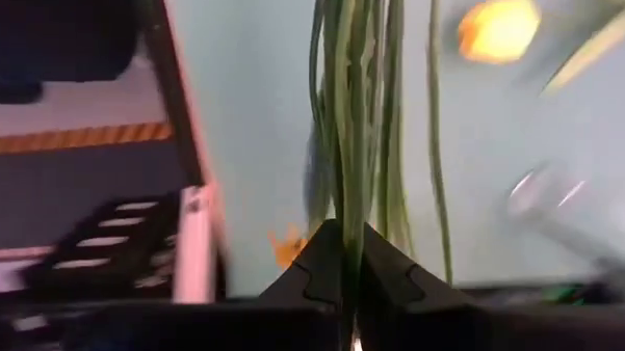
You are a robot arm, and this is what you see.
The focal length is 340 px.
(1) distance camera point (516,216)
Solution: roughly 289 millimetres
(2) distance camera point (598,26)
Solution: roughly 226 millimetres
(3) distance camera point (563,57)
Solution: roughly 235 millimetres
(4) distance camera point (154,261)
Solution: roughly 357 millimetres
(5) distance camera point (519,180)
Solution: roughly 275 millimetres
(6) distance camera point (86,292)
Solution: roughly 323 millimetres
